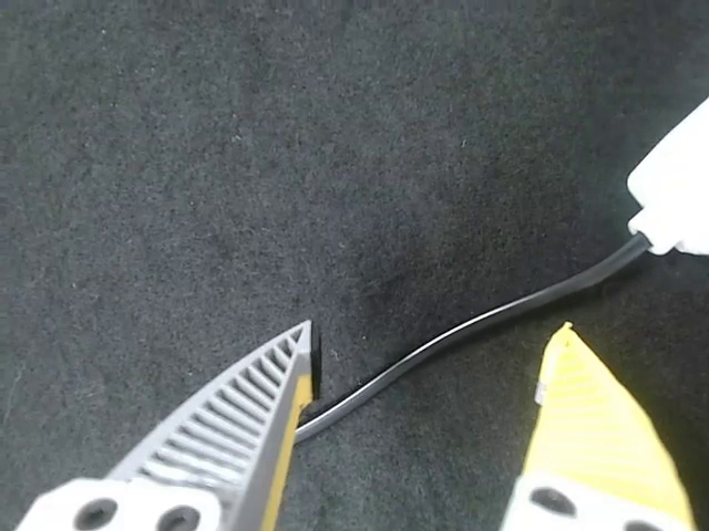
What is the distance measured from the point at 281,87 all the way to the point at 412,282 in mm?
73

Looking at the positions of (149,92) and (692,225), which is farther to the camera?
(149,92)

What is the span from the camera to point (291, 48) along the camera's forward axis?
0.16m

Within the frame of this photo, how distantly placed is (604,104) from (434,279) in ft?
0.23

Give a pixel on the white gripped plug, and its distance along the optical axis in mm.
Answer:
(678, 183), 124 mm

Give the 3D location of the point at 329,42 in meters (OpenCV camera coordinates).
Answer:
(-0.004, -0.067, 0.156)

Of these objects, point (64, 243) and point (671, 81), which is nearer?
point (671, 81)

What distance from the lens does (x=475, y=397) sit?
14.3cm

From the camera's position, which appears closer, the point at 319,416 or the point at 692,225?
the point at 692,225

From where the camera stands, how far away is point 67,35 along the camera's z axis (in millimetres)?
169

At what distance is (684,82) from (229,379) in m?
0.14

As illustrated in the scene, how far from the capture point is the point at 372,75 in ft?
0.50

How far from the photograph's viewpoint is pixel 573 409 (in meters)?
0.10

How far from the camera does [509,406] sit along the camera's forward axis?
0.464 ft

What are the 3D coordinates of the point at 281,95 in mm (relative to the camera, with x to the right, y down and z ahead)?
(-19, -51, 157)

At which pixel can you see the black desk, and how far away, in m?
(223, 145), 0.159 m

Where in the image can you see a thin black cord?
(465, 330)

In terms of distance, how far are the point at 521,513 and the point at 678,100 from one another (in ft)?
0.42

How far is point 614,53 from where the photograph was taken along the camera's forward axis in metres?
0.14

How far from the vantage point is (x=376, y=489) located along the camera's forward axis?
5.72 inches
